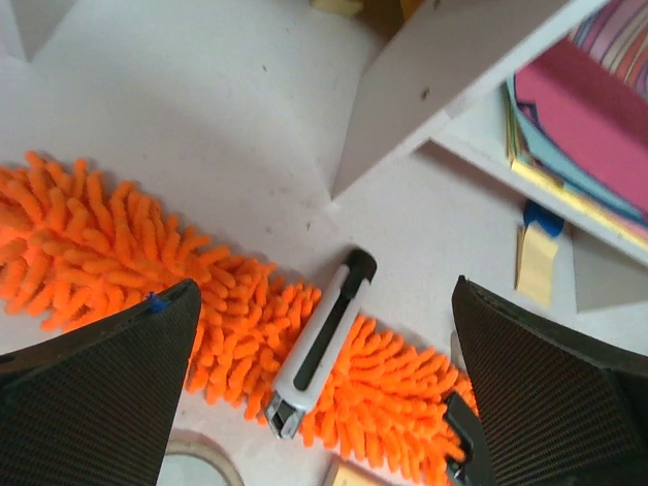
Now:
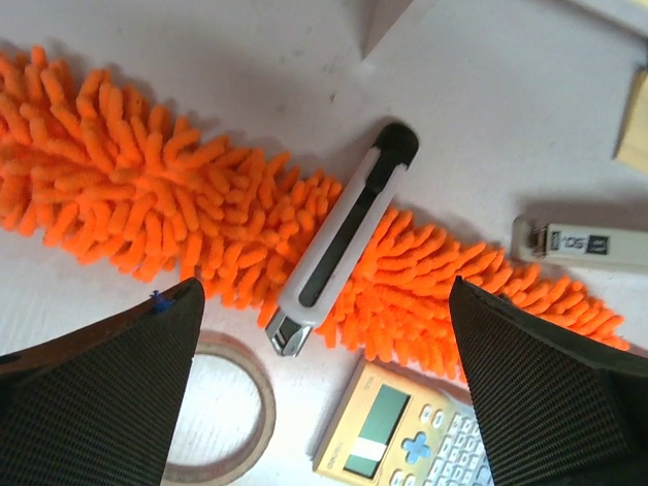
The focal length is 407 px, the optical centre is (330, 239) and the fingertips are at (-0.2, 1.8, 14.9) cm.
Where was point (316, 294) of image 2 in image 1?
[307, 379]
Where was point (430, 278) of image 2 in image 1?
[396, 375]
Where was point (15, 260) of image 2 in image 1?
out of view
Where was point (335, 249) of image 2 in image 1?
[320, 342]
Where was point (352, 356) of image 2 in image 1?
[324, 461]
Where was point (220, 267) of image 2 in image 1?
[220, 353]
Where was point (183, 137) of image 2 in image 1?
[195, 240]
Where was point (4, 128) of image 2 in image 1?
[41, 216]
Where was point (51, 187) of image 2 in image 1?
[78, 268]
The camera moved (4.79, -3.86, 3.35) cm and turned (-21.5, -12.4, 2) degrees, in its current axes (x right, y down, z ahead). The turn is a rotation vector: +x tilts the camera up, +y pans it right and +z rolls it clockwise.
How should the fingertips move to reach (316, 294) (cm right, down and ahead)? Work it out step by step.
Same point in image 1: (307, 379)
Lens distortion: small
Corrected for the turn = (307, 379) rotated by (21.5, 12.4, -2) degrees = (398, 220)
Parallax in x = 398 - 316 = 82 px
Pixels from centre = 398 - 330 = 68 px
Depth = (focal length * move right - pixels from centre * move ahead) / parallax = (407 * 4.79 - 68 * 3.35) / 82 = (1949.53 - 227.8) / 82 = 1721.73 / 82 = 21.0 cm
Right of the camera = (x - centre x) * depth / focal length = (316 - 330) * 21.0 / 407 = -0.7 cm
Down from the camera = (y - centre y) * depth / focal length = (294 - 239) * 21.0 / 407 = 2.8 cm
From the fingertips = (right, down, depth) - fingertips = (-0.7, 2.8, 21.0) - (-0.2, 1.8, 14.9) = (-0.5, 1.0, 6.1) cm
Between the fingers? no
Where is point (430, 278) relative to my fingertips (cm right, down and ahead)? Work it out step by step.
Same point in image 1: (396, 375)
Lens distortion: small
Corrected for the turn = (396, 375) rotated by (21.5, 12.4, -2) degrees = (488, 216)
Parallax in y = 216 - 278 = -62 px
Pixels from centre = 216 - 239 = -23 px
Depth = (focal length * move down - pixels from centre * move ahead) / parallax = (407 * (-3.86) - (-23) * 3.35) / (-62) = (-1571.02 - (-77.05)) / (-62) = -1493.97 / (-62) = 24.1 cm
Right of the camera = (x - centre x) * depth / focal length = (430 - 330) * 24.1 / 407 = 5.9 cm
Down from the camera = (y - centre y) * depth / focal length = (278 - 239) * 24.1 / 407 = 2.3 cm
From the fingertips = (right, down, depth) - fingertips = (5.9, 2.3, 24.1) - (-0.2, 1.8, 14.9) = (6.1, 0.5, 9.2) cm
Between the fingers? no
